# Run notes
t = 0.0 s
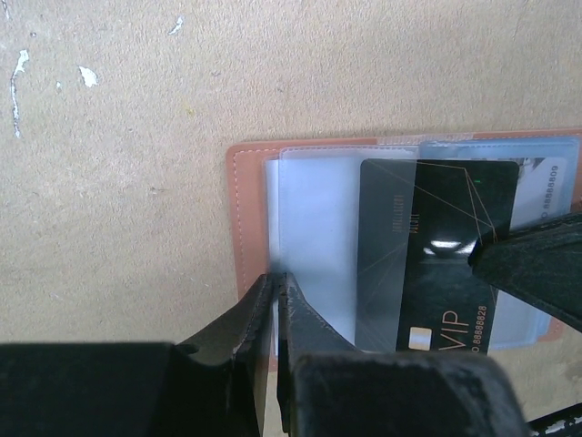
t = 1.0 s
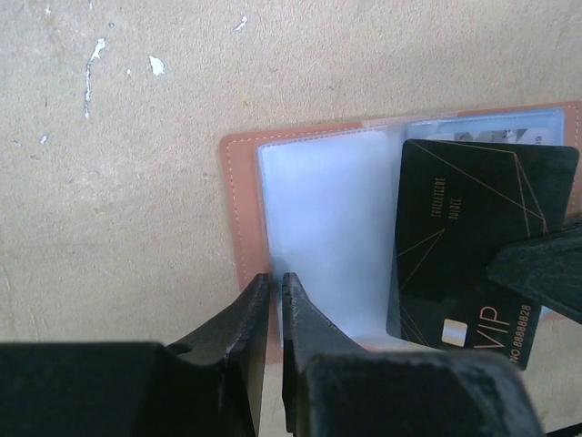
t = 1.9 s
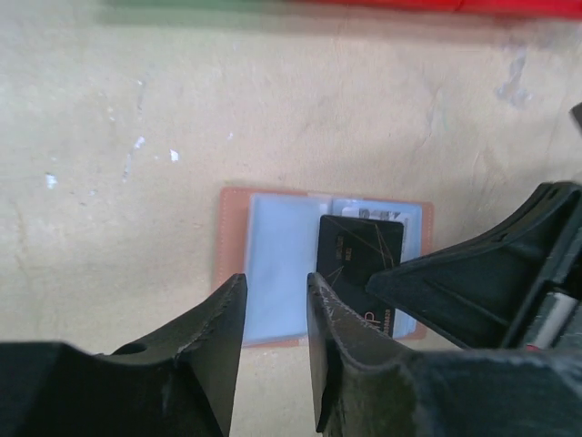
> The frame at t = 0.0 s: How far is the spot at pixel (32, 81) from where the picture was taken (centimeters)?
Roughly 12.4 cm.
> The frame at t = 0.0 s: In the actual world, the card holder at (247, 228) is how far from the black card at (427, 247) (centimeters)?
Roughly 7.4 cm in a straight line.
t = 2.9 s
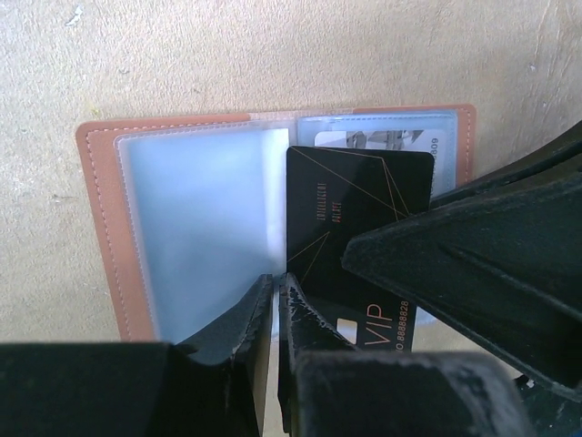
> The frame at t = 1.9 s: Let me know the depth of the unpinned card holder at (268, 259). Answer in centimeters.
Close to 23.4 cm.
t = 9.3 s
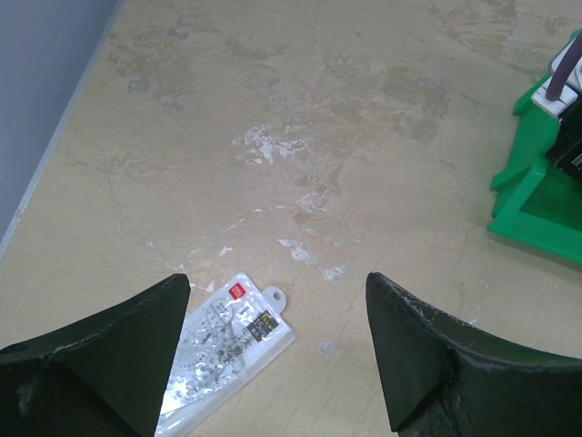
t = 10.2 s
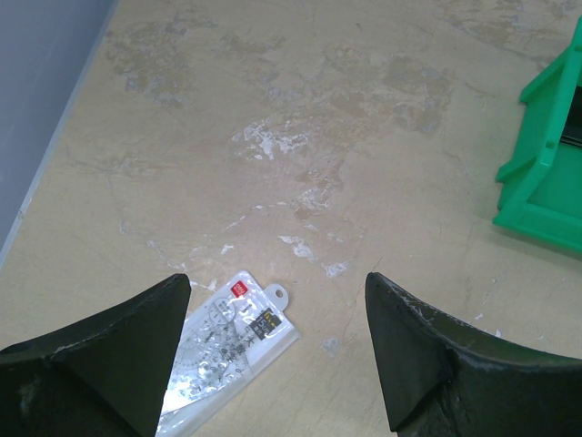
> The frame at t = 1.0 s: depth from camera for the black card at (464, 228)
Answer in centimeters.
Roughly 13.3 cm from the viewpoint.
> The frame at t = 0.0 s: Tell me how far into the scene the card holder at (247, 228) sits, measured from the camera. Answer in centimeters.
Close to 14.6 cm.
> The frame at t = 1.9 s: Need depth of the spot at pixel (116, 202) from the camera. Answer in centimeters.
Roughly 21.4 cm.
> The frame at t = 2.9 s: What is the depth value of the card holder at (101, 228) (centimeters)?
Roughly 13.1 cm.
